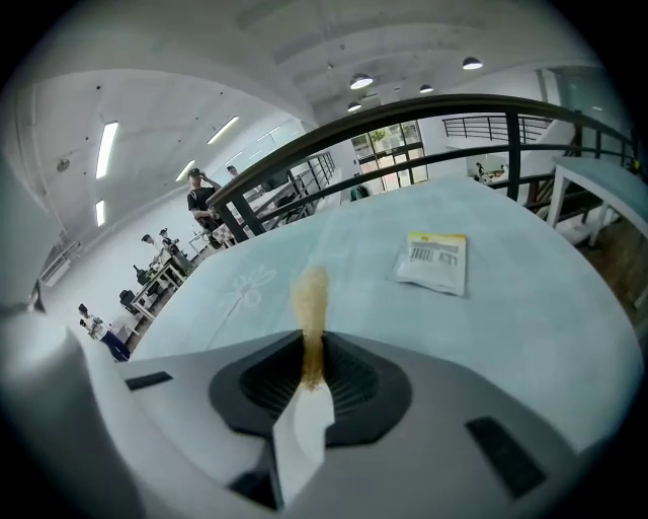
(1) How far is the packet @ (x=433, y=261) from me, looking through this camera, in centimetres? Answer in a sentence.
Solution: From the lens, the packet @ (x=433, y=261) is about 17.2 centimetres away.
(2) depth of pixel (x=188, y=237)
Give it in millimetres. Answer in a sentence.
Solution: The estimated depth of pixel (x=188, y=237) from the camera is 4215 millimetres.
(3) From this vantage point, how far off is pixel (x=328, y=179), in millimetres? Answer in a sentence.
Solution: Looking through the camera, pixel (x=328, y=179) is about 4030 millimetres away.
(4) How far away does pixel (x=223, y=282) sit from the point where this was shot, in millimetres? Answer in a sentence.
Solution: Along the camera's viewing axis, pixel (x=223, y=282) is 404 millimetres out.
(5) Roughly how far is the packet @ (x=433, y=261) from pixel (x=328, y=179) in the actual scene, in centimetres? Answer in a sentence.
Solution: The estimated distance from pixel (x=328, y=179) to the packet @ (x=433, y=261) is 445.1 centimetres.
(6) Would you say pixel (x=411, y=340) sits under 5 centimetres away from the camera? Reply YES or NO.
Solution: NO.
